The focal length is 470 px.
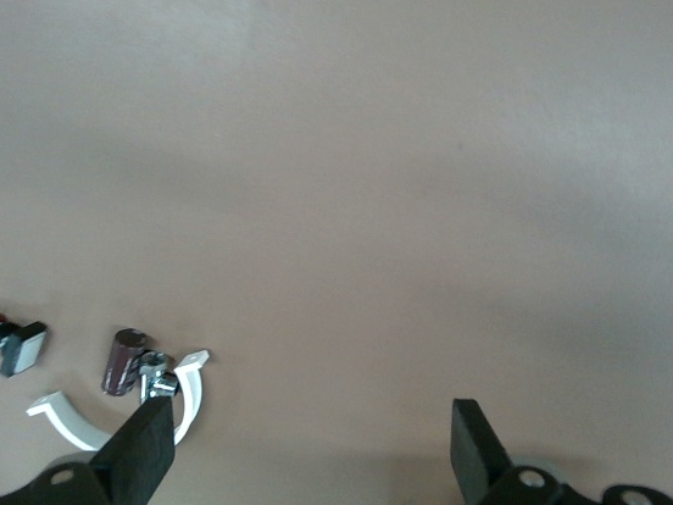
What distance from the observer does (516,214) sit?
0.40 meters

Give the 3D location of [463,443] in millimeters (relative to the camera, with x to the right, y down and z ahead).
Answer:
(37, 55, 137)

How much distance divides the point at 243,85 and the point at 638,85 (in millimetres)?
315

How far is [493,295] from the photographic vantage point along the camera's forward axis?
42.8 centimetres

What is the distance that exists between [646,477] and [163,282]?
1.711 ft

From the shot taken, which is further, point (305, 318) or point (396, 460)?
point (396, 460)

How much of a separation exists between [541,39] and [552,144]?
0.269 ft

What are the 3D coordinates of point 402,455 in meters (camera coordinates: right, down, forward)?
(0.069, 0.210, 0.491)

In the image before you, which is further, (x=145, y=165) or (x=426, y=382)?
(x=426, y=382)

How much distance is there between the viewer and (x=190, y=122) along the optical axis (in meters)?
0.40

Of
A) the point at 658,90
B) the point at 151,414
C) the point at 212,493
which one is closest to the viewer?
the point at 151,414

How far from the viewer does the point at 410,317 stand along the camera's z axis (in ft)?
1.45

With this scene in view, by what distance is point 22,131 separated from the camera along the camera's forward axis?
1.353 feet

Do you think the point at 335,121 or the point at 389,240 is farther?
the point at 389,240

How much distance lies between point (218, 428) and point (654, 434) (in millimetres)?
438

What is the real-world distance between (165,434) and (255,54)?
31.7cm

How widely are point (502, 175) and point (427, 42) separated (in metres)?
0.12

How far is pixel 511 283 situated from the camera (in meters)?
0.42

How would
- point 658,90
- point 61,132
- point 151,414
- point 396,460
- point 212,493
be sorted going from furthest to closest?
point 212,493 → point 396,460 → point 61,132 → point 658,90 → point 151,414

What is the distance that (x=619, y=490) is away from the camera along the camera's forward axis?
3.95 inches

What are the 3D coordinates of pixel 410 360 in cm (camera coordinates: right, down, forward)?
(7.1, 10.4, 45.6)

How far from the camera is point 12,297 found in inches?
18.35

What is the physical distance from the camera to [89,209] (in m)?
0.43
